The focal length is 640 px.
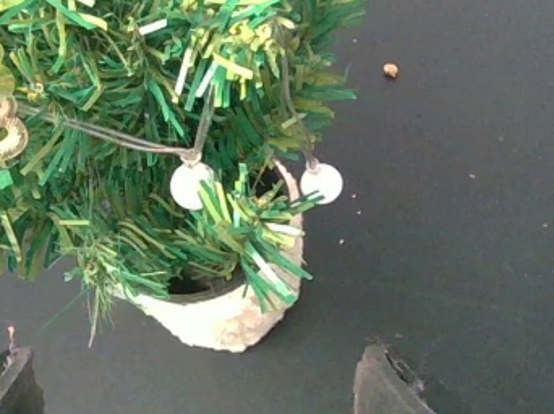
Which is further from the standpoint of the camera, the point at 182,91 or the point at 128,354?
the point at 128,354

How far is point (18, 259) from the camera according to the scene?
189 millimetres

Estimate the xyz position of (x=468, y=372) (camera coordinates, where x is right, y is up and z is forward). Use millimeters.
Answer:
(88, -77, 319)

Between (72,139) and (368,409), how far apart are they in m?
0.107

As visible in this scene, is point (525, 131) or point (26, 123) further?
point (525, 131)

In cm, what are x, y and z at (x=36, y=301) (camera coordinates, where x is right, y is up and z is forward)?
(-15.0, -6.0, 38.4)

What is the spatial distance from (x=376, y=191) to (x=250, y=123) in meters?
0.203

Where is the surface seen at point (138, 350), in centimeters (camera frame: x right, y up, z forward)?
(-7.8, -8.0, 35.4)

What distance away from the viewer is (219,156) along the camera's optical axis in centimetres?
19.6

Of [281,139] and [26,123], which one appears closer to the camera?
[26,123]

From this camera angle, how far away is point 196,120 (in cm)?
18.4

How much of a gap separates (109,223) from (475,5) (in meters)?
0.363

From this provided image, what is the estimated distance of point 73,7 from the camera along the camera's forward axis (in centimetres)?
14.6

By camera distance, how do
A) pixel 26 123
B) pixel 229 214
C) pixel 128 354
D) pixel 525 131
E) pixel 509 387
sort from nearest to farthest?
pixel 26 123, pixel 229 214, pixel 509 387, pixel 128 354, pixel 525 131

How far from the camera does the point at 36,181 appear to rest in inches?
7.17

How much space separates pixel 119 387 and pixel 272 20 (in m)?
0.253

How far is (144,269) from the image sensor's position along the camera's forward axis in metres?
0.190

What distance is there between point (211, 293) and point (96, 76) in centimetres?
14.4

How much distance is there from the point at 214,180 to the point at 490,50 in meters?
0.307

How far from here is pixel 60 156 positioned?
163mm

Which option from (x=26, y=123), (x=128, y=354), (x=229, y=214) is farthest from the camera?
(x=128, y=354)

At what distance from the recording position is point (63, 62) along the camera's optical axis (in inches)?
6.26

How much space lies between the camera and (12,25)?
14.7 cm
